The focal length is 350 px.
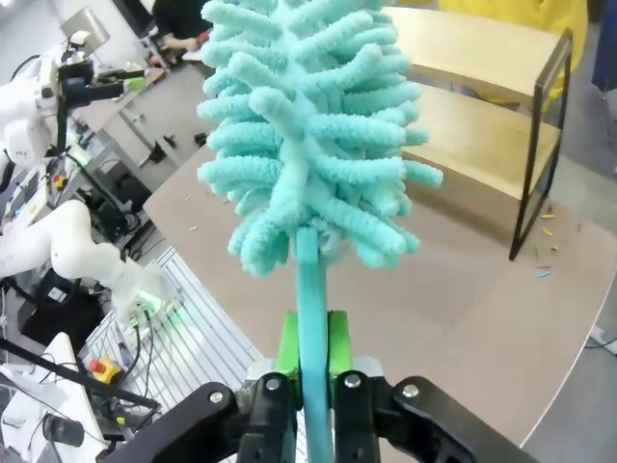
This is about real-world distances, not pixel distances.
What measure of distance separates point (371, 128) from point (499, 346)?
528 millimetres

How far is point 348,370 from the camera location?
0.103 meters

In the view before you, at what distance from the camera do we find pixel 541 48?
1.129ft

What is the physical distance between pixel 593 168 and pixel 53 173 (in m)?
3.393

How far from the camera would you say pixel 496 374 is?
46.2 centimetres

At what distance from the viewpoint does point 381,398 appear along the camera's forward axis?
92mm

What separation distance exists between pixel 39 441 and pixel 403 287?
1174 mm

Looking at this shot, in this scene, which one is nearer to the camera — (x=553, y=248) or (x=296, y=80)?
(x=296, y=80)

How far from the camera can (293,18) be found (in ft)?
0.304

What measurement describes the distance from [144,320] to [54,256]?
14.00 inches

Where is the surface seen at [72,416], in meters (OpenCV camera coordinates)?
(-0.680, 0.511, 0.747)

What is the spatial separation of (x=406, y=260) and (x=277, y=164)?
0.569 m

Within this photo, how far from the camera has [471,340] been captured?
50.9 cm

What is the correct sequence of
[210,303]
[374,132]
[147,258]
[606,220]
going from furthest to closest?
[147,258]
[606,220]
[210,303]
[374,132]

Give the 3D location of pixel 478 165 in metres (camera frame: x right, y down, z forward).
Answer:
(0.268, -0.115, 0.496)

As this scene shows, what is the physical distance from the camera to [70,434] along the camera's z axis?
2.217ft

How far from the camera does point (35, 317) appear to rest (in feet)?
5.843

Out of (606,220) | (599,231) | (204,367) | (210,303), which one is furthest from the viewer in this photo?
(606,220)

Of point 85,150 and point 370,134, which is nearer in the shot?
point 370,134

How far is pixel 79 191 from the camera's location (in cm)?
211.1

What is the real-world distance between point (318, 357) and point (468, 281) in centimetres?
53.6

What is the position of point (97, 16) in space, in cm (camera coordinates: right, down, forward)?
(-366.8, -386.3, 437.9)

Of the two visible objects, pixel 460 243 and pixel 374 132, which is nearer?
pixel 374 132
